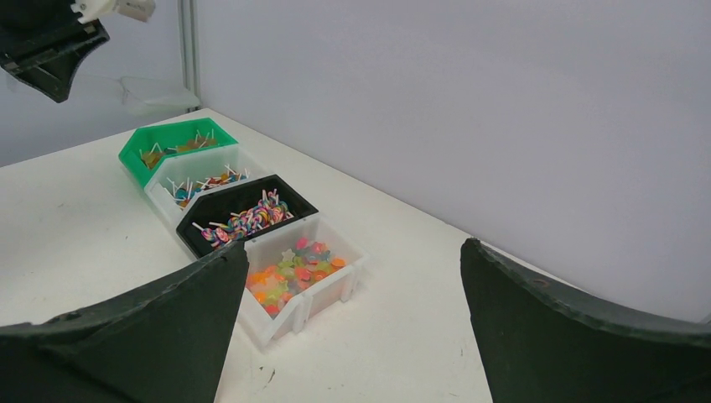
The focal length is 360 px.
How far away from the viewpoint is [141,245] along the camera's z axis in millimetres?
554

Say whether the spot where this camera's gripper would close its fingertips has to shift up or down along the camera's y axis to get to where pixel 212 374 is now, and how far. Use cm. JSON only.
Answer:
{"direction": "down", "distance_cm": 3.6}

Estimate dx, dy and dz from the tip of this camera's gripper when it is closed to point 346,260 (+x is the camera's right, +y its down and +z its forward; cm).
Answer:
(-1.3, 6.5, 39.2)

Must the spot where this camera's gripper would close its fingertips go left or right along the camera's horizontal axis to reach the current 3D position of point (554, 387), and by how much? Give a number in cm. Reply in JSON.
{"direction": "right", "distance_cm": 4.5}

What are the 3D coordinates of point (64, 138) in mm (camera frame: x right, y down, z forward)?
(-609, -139, 749)

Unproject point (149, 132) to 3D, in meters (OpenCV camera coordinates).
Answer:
(-0.396, -0.139, 0.689)

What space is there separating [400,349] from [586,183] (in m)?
0.403

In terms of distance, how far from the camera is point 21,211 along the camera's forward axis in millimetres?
557

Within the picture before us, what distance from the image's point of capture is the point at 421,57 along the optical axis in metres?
0.634

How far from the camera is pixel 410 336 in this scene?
0.517 metres

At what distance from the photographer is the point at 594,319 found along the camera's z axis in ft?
0.225

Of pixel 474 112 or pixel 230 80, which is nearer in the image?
pixel 474 112

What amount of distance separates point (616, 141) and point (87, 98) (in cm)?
99.0

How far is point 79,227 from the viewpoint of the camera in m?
0.554

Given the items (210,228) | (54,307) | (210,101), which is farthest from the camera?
(210,101)

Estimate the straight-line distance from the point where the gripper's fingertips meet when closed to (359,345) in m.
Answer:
0.381

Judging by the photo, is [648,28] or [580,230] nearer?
[648,28]

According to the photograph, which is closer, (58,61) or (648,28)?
(58,61)

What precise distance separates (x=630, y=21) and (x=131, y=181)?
83.0cm

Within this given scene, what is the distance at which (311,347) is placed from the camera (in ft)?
1.548

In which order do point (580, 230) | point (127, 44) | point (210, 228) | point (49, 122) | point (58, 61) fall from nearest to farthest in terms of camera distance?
point (58, 61), point (210, 228), point (580, 230), point (49, 122), point (127, 44)

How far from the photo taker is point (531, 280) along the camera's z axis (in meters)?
0.097

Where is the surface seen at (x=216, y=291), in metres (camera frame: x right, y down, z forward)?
(-0.045, 0.028, 0.116)

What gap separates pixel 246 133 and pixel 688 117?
0.848 m

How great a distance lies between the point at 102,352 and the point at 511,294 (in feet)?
0.315

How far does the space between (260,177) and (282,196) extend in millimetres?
51

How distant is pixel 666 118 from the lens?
1.635 ft
